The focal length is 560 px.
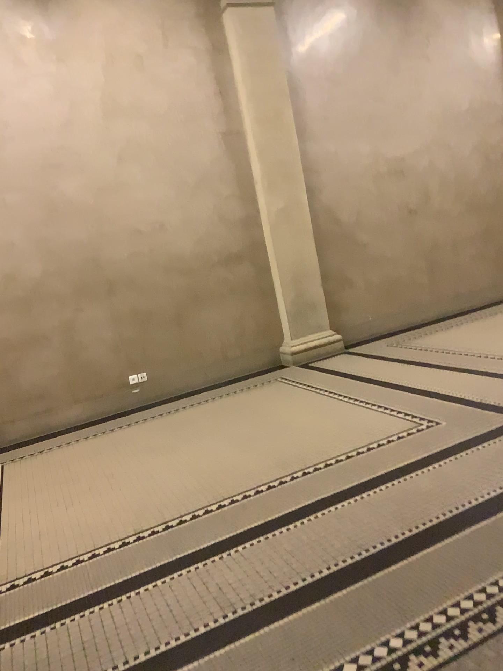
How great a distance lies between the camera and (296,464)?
356cm

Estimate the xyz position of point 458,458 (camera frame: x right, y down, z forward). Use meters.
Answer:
(1.18, 0.74, 3.15)

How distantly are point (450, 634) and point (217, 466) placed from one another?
2.13 meters

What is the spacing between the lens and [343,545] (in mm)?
2492

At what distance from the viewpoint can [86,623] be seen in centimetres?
229

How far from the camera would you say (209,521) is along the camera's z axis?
9.81ft

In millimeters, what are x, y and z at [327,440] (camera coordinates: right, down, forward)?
(536, 779, 3871)

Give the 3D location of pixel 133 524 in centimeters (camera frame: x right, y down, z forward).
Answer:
(-66, 110, 313)

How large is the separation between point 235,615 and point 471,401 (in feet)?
8.68

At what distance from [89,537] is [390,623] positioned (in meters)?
1.78

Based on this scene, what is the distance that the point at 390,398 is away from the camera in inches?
180

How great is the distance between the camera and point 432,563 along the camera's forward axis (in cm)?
225

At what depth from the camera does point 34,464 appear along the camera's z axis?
4.60 meters

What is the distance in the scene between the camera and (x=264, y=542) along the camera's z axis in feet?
8.71

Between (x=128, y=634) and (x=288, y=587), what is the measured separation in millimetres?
650

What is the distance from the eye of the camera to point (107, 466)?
13.7 ft
